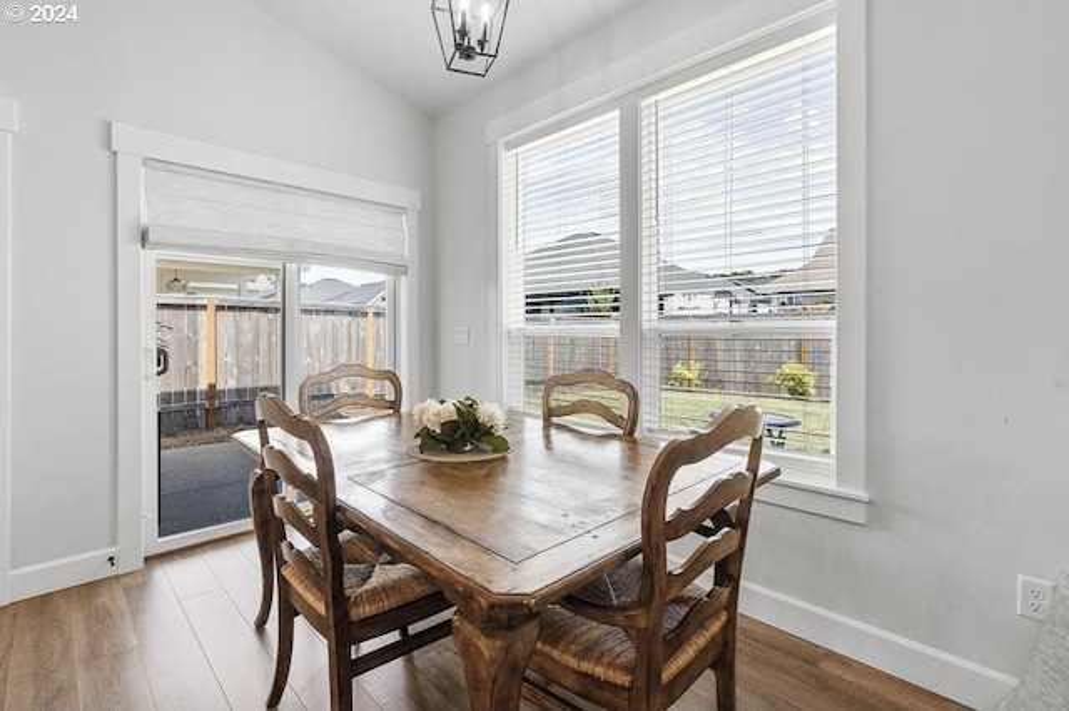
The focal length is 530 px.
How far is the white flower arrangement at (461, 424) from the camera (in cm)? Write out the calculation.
Edges: (416, 425), (505, 423)
Real span ≈ 29.8 cm
Span in the image = √((505 - 416)² + (425 - 423)²) = 89 px
Depth = focal length × real span / span in the image = 530 × 29.8 / 89 = 177.5 cm
